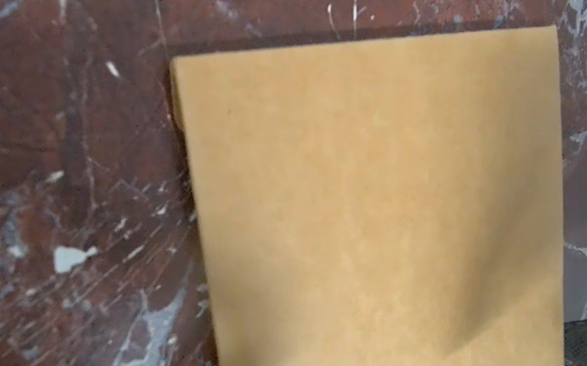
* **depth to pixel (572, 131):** 23.7 cm
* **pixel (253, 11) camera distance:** 11.9 cm
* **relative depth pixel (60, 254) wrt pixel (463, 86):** -8.5 cm
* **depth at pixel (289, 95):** 12.5 cm
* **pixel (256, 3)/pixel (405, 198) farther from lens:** pixel (405, 198)
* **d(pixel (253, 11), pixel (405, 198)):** 7.2 cm
